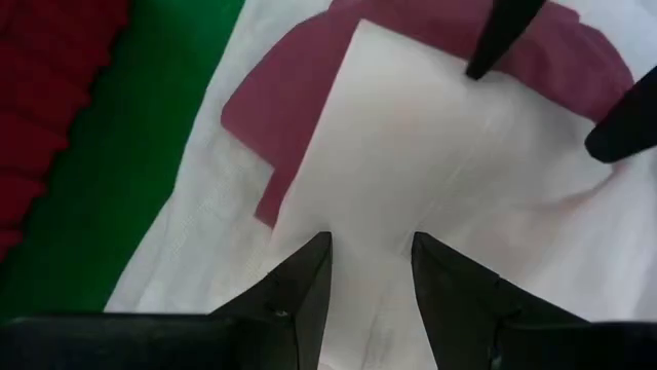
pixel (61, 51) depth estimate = 194 millimetres
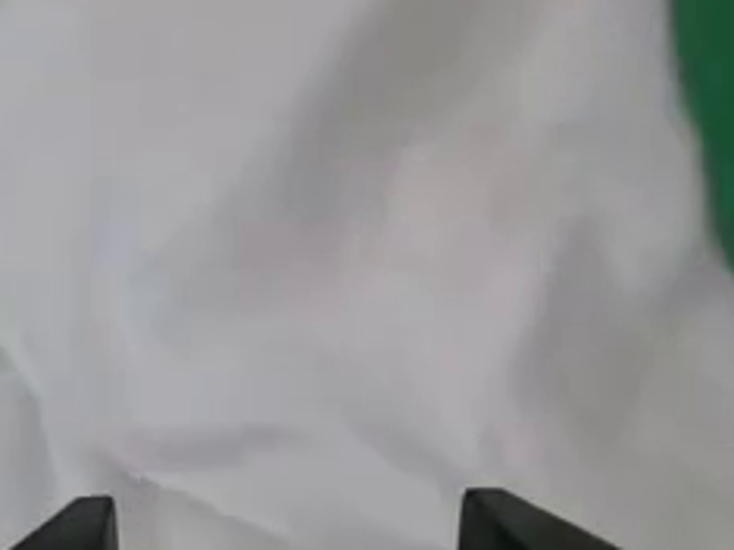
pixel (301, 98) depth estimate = 230 millimetres
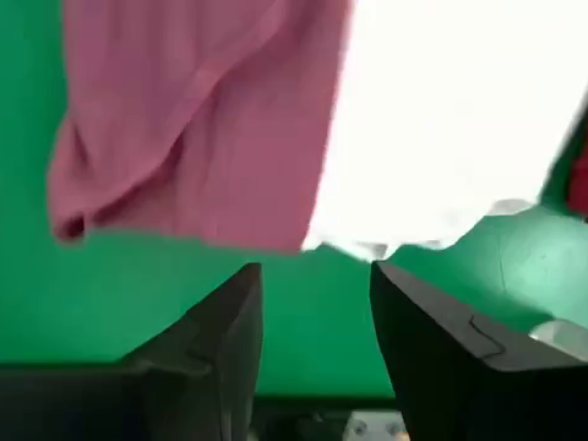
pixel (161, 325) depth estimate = 223 millimetres
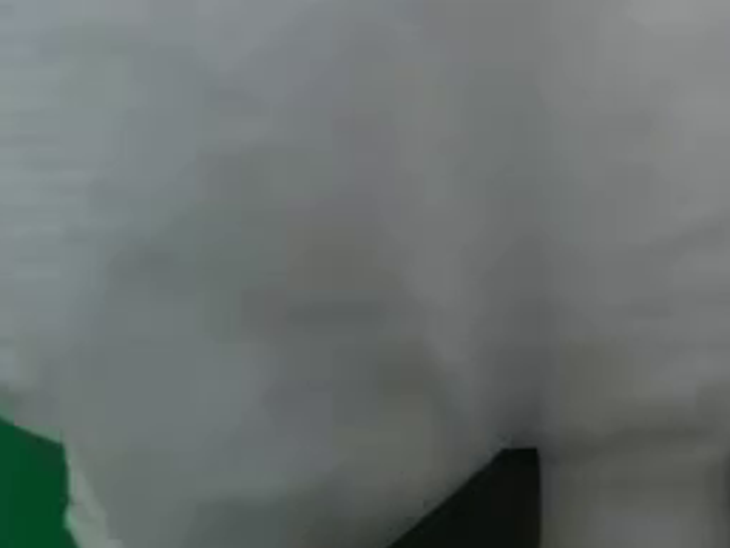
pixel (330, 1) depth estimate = 98 millimetres
